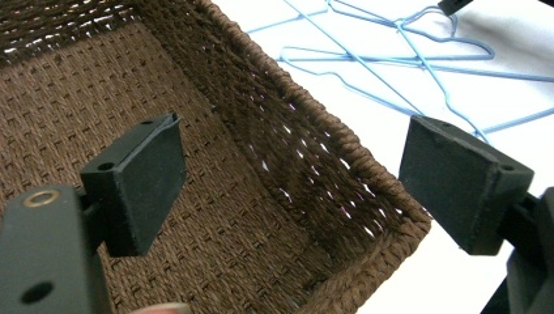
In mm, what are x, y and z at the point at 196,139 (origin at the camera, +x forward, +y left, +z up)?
(261, 74, 16)

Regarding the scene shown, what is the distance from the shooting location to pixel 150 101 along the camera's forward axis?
0.922ft

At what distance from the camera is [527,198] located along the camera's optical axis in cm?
6.8

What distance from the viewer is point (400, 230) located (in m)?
0.110

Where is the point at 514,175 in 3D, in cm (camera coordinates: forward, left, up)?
(6.6, -5.5, -0.4)

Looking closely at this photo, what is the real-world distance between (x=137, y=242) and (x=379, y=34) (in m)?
0.390

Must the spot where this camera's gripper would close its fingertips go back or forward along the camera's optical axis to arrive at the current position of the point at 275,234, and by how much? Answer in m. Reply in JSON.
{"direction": "forward", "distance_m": 0.112}

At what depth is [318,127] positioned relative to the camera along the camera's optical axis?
0.140 meters

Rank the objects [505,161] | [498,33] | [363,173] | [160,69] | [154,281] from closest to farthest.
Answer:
[505,161] < [363,173] < [154,281] < [160,69] < [498,33]

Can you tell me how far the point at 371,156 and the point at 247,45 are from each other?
0.306 feet

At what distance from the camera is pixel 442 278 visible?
21.7 centimetres

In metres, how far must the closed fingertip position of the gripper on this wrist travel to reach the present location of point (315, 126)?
0.038

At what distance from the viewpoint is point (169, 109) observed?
0.278 m

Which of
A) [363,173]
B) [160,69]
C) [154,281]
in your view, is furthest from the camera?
[160,69]

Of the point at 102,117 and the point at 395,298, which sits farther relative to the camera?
the point at 102,117

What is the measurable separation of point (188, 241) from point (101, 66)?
0.719 ft

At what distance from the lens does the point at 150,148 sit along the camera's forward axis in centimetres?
8.0

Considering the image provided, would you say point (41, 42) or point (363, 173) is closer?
point (363, 173)

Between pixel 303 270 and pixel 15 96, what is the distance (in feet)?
1.026

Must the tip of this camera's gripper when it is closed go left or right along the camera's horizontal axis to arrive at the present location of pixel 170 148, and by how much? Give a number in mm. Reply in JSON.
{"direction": "left", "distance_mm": 39}

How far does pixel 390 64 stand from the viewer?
1.125 feet

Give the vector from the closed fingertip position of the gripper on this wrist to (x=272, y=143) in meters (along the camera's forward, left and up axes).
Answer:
(0.093, 0.008, 0.005)

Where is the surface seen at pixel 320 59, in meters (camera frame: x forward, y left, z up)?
(0.337, -0.052, 0.116)

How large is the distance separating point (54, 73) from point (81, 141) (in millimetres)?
98

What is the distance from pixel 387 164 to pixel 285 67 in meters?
0.156

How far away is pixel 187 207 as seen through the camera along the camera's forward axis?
22.6cm

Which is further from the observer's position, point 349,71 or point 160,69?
point 349,71
